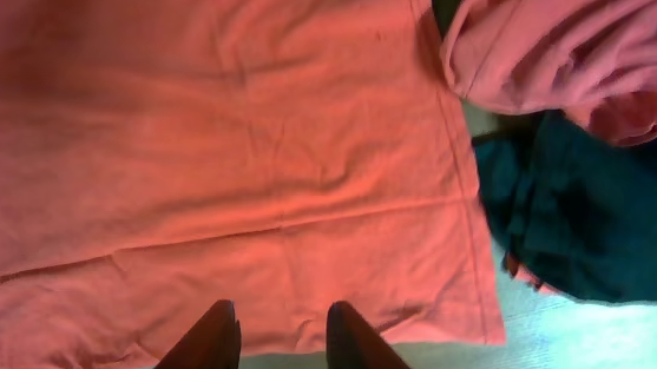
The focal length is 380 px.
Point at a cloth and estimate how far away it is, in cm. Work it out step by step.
Pixel: (571, 188)
Edges: (568, 120), (568, 292)
Span in pixels = 292 - 120 = 172 px
Actual span ≈ 12.2 cm
Distance from the camera = focal length × actual span / span in pixels = 380 × 12.2 / 172 = 27.0 cm
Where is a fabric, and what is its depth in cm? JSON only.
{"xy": [188, 139], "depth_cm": 35.7}
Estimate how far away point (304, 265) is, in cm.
34.3
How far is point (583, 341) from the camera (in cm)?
30.1
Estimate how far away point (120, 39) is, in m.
0.362
